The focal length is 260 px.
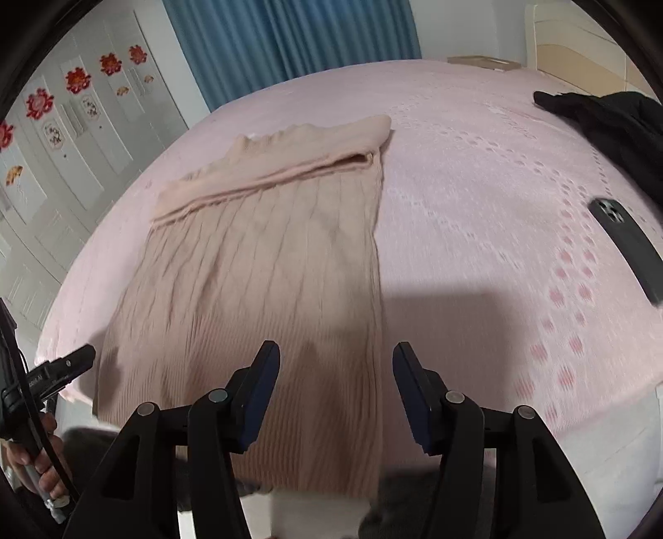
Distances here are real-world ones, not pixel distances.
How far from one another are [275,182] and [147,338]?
221 millimetres

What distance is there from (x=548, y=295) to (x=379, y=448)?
15.0cm

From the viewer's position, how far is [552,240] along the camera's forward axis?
0.159 meters

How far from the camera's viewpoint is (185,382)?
15.1cm

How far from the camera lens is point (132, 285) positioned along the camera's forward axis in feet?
0.815

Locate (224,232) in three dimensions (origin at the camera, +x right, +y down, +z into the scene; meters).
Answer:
(-0.117, -0.052, 0.248)

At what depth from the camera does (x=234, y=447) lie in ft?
0.186

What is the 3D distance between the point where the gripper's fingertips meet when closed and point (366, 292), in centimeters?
5.0

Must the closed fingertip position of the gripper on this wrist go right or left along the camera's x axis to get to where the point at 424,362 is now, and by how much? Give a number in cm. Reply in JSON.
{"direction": "right", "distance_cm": 4.9}

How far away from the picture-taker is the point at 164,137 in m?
1.630

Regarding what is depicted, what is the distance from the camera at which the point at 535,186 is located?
202 mm

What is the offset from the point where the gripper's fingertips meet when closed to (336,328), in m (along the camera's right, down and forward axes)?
(-0.001, -0.008, 0.025)

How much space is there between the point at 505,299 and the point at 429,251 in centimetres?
6.7

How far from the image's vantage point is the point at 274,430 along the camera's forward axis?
12.2 cm

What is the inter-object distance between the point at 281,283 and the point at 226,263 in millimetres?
69

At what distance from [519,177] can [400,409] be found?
269mm

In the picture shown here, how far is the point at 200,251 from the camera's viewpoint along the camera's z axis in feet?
0.788

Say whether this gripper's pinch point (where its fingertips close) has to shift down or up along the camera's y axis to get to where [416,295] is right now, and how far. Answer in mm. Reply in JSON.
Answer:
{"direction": "up", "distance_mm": 28}

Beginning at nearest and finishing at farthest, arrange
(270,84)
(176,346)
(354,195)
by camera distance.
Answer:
(176,346) < (354,195) < (270,84)

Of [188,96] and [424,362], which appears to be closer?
[424,362]

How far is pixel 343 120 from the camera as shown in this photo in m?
0.411

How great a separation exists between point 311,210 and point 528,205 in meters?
0.213

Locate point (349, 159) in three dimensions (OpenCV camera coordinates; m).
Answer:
(0.016, -0.140, 0.270)

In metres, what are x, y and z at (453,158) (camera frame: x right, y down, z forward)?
(0.140, -0.149, 0.260)

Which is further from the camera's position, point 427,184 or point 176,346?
point 427,184

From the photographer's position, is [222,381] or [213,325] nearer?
[222,381]

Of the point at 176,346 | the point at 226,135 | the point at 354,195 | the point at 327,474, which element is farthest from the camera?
the point at 226,135
